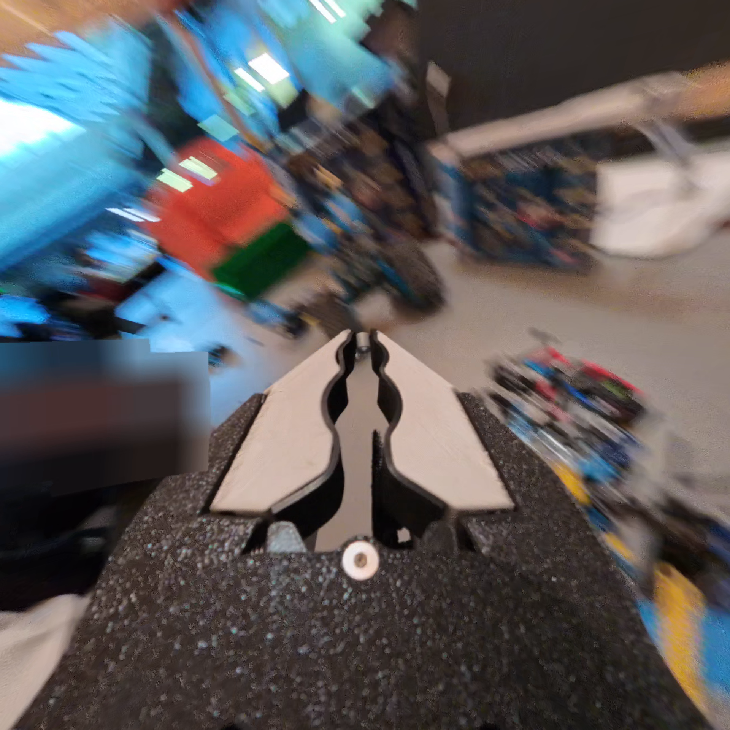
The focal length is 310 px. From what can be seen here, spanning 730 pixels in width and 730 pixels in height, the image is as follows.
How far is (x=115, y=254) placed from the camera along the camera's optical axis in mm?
3441

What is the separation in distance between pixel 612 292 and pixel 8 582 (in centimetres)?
66.4

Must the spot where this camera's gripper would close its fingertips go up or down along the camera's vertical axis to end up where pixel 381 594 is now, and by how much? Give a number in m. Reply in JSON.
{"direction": "down", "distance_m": 0.051}

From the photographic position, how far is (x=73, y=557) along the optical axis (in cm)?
35.4

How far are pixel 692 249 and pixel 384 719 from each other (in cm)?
39.9

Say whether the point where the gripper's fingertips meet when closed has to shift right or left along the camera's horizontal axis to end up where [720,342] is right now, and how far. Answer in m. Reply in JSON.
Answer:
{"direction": "right", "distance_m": 0.244}

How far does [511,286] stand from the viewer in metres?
0.35

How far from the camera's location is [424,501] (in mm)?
66

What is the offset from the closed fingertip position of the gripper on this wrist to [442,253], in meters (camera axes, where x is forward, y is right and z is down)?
(0.329, 0.123, -0.160)

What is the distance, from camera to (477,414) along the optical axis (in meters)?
0.09

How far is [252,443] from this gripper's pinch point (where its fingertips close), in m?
0.09

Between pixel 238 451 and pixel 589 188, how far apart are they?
351 mm

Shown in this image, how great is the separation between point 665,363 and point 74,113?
254.00 inches

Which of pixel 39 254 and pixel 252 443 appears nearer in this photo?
pixel 252 443

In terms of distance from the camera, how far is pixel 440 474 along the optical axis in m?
0.07

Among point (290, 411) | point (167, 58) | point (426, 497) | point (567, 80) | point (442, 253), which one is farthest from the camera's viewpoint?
point (167, 58)

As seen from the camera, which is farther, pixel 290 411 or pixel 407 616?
pixel 290 411

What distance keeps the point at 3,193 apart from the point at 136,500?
6160mm

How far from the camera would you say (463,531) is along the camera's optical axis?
0.198 ft

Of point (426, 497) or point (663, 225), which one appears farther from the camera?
point (663, 225)

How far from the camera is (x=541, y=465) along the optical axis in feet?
0.24

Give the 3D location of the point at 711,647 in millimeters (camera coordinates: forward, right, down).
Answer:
(125, 141, 115)

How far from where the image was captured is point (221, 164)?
2.740 ft

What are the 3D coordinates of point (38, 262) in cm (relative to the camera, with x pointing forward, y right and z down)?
(427.5, -455.6, -143.6)

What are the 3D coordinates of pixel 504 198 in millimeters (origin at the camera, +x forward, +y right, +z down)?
(340, 155, -185)

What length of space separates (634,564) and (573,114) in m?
0.31

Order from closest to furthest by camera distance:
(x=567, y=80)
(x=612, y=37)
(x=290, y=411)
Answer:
(x=290, y=411)
(x=612, y=37)
(x=567, y=80)
